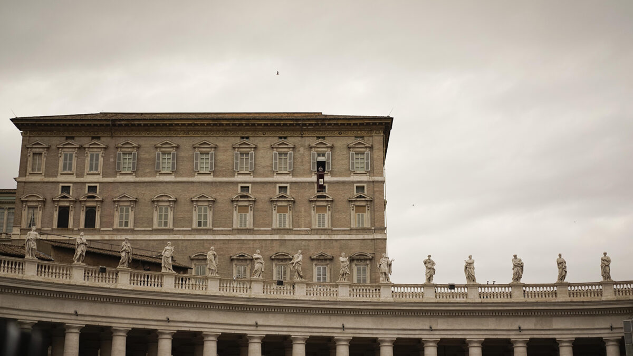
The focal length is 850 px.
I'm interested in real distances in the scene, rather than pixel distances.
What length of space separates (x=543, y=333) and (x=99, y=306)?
27.2m

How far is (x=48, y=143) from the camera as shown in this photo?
79.6 meters

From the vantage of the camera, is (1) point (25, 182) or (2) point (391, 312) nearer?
(2) point (391, 312)

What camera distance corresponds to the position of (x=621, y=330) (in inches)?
2078

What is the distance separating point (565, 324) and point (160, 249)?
37.7 meters

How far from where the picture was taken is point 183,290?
165ft

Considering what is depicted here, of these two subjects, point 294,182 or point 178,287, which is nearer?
point 178,287

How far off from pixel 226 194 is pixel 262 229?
486 cm

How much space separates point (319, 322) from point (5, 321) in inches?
722

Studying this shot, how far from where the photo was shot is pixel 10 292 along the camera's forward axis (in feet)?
148

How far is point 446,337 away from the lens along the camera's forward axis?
175 ft

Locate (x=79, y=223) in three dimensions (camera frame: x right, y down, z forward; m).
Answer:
(-21.70, 4.20, 77.62)

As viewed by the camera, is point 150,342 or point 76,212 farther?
point 76,212

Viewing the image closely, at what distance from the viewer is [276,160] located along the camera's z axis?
261ft

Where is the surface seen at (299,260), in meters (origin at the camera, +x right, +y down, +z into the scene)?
(-1.10, 5.29, 54.19)

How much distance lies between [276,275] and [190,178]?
12.3m

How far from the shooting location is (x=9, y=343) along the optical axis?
4603 centimetres

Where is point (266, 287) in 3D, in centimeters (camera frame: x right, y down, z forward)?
(-310, 681, 5266)

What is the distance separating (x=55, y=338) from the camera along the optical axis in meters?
48.5

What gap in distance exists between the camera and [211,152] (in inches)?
3132

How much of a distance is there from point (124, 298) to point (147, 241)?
2832 cm
